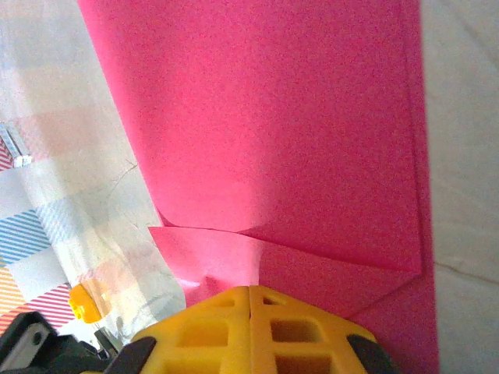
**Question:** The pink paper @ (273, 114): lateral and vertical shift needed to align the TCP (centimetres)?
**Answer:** Adjust 0.4 cm right and 5.8 cm up.

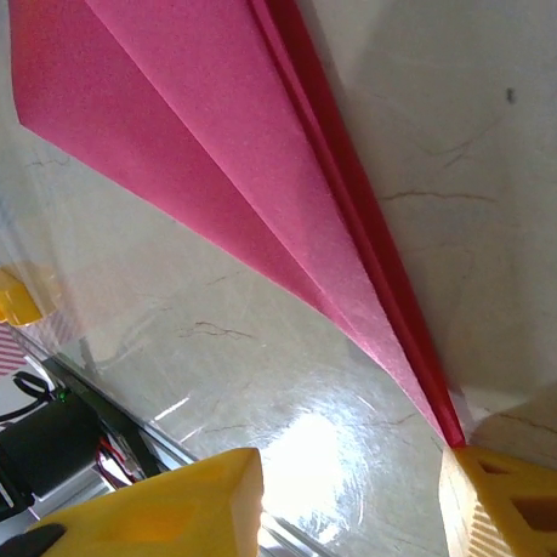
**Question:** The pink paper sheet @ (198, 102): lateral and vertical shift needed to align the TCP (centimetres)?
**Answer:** Adjust 2.9 cm left and 6.5 cm up.

